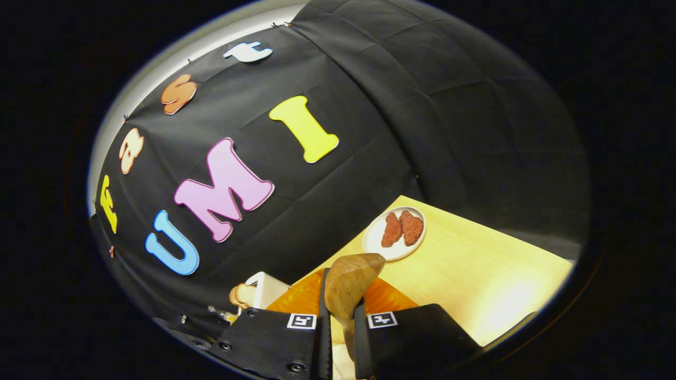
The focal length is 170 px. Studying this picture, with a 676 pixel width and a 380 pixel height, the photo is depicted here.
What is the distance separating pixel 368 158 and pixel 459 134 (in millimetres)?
445

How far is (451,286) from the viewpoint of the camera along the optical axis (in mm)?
248

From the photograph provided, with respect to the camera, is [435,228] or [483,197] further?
[483,197]

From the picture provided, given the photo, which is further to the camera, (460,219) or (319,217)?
(319,217)

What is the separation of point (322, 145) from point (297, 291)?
0.655 meters

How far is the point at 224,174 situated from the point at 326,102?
21.90 inches

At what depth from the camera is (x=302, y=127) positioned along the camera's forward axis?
636mm

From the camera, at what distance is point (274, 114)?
585mm

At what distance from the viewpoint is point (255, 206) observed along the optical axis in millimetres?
602

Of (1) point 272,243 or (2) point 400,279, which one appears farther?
(1) point 272,243

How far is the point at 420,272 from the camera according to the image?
13.26 inches

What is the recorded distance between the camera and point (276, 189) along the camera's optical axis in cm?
62.6

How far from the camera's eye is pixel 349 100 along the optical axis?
2.291ft

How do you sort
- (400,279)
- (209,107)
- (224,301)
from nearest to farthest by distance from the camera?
(400,279) → (209,107) → (224,301)

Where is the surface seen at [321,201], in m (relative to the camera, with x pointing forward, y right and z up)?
(0.698, -0.073, -0.033)

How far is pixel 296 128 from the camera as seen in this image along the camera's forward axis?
0.627m

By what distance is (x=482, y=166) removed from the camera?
21.19 inches

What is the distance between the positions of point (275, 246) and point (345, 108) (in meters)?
0.759

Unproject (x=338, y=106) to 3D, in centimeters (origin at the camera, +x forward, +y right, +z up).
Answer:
(68.1, -0.4, 45.8)

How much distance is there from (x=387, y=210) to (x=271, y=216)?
458 mm

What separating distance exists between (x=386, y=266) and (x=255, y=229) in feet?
1.668

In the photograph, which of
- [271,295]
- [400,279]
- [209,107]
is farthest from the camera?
[209,107]

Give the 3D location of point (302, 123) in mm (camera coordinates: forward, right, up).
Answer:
(633, -152, 334)
